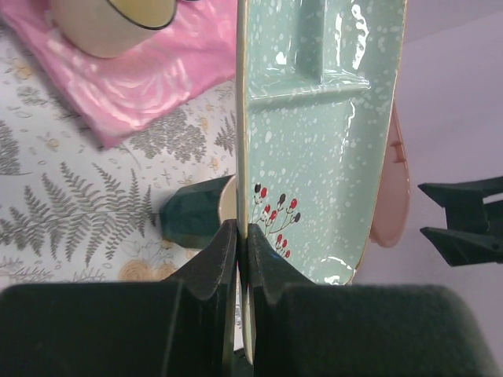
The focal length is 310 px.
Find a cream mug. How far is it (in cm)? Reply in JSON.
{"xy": [105, 27], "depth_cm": 26.9}
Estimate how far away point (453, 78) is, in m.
0.77
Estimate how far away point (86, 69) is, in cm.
30.1
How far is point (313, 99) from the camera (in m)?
0.16
